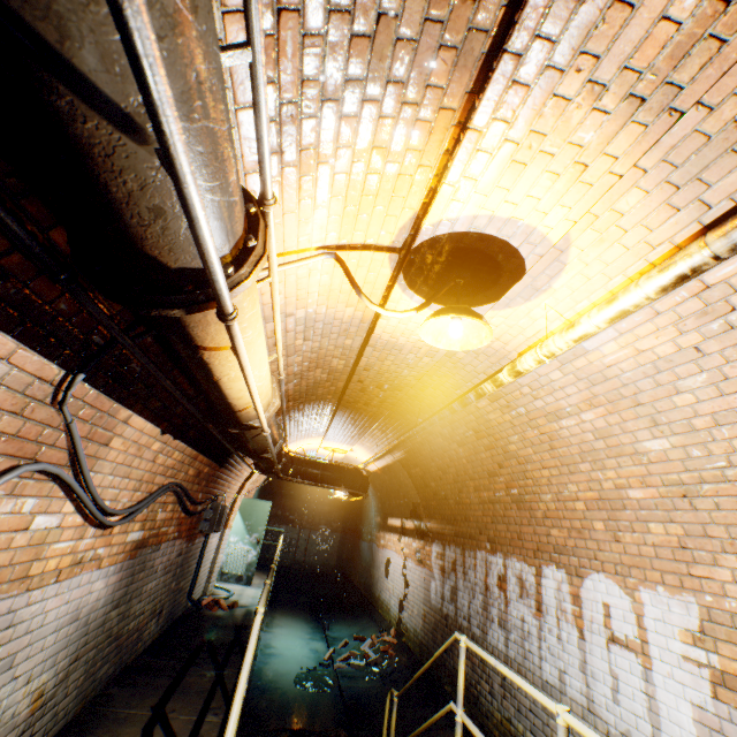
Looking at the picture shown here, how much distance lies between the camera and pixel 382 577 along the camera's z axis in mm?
11016

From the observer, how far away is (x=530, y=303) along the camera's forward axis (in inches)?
115

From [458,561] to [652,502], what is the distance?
13.8 ft

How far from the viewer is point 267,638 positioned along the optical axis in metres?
9.10

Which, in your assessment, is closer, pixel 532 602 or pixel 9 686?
pixel 9 686

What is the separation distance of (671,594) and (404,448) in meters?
5.10

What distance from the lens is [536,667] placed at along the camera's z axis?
420 cm

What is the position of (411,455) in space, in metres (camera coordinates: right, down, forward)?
(0.90, 1.81, 7.69)

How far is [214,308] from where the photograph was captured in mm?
1222

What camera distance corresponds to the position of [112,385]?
2.30m

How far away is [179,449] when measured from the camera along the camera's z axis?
3955 millimetres

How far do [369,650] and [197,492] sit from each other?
586 cm

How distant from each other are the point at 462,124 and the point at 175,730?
526cm

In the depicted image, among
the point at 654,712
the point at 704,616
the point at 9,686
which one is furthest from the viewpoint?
the point at 654,712

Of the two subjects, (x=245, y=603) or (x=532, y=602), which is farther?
(x=245, y=603)

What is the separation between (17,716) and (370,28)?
176 inches

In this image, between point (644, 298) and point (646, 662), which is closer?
point (644, 298)

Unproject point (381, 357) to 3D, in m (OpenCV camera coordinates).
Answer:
(0.15, -0.12, 4.20)

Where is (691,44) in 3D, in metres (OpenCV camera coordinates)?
(1.15, -1.16, 1.31)

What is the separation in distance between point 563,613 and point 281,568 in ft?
47.7

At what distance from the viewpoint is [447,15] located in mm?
1397

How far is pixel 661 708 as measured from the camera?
283 cm

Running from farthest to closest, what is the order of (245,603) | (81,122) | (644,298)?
(245,603)
(644,298)
(81,122)
